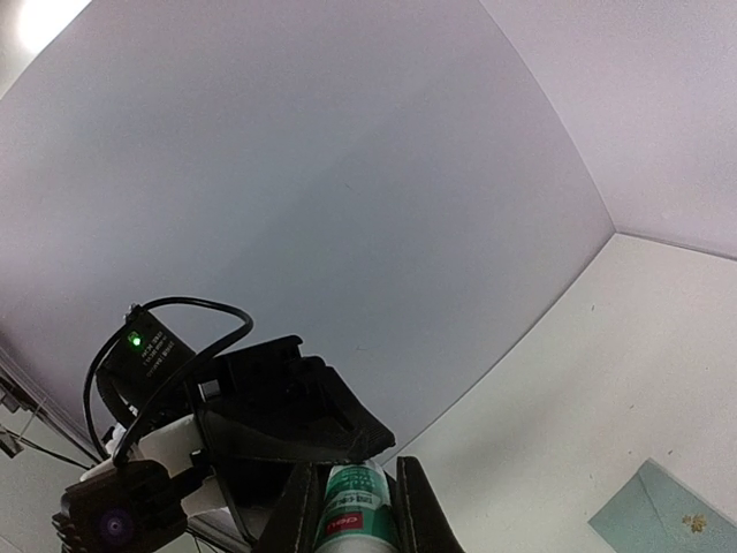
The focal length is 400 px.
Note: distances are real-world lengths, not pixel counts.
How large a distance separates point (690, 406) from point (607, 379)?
0.151 metres

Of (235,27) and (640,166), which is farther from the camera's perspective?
(640,166)

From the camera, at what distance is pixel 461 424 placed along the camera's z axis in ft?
2.225

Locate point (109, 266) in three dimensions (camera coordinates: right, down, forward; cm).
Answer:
(-39.0, -1.7, 53.3)

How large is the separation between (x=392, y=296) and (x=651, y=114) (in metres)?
0.523

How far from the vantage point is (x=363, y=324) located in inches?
25.55

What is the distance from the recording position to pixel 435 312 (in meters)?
0.676

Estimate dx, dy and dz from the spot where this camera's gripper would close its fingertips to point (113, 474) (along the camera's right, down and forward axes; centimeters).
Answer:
(-9.8, 2.6, 3.0)

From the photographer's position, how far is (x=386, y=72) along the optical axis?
22.29 inches

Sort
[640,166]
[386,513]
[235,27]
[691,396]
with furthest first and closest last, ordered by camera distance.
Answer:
[640,166]
[235,27]
[691,396]
[386,513]

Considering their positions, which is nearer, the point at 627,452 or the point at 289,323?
the point at 627,452

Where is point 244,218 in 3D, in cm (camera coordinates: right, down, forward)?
(-17.2, -8.8, 56.9)

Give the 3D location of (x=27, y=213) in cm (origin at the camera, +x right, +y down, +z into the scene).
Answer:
(-53.7, -10.2, 47.6)

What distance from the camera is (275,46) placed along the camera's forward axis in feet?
1.704

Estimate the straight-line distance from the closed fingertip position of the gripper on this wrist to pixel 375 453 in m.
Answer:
0.024

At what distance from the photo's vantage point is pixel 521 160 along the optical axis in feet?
2.139

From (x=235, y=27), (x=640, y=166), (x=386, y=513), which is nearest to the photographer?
(x=386, y=513)

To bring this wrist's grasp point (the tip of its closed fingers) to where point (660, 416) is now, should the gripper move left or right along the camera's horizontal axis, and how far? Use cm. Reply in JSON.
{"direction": "right", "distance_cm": 40.9}

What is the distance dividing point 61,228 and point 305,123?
42.2 cm

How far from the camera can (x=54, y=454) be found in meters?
0.628

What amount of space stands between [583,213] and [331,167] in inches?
20.23

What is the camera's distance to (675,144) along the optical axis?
1.502 ft

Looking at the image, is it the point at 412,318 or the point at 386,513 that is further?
the point at 412,318

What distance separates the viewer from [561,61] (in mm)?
545

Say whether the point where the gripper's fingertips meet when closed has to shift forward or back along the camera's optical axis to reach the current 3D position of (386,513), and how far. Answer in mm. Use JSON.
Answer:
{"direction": "back", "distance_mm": 17}

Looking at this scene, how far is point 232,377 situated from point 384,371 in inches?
20.73

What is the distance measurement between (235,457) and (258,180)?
0.473 m
